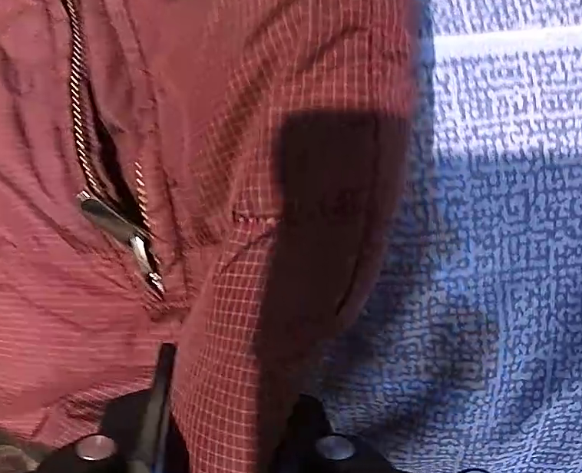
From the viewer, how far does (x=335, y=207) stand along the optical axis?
84 millimetres

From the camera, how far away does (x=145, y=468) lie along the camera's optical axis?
6.9cm

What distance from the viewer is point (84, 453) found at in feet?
0.223

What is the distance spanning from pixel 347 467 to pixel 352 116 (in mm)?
62

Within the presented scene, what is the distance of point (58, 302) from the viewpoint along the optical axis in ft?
0.472

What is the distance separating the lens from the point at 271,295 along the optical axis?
8.1cm

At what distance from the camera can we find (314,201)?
8.3cm

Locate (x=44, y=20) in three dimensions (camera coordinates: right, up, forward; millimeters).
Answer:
(-85, 79, 138)

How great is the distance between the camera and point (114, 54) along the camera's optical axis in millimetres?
134

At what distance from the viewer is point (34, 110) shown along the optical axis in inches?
5.66

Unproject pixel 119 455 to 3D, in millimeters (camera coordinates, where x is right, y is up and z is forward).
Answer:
(-28, -37, 69)

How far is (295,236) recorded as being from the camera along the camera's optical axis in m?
0.083

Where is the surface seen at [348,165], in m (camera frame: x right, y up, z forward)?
(0.011, 0.013, 0.085)
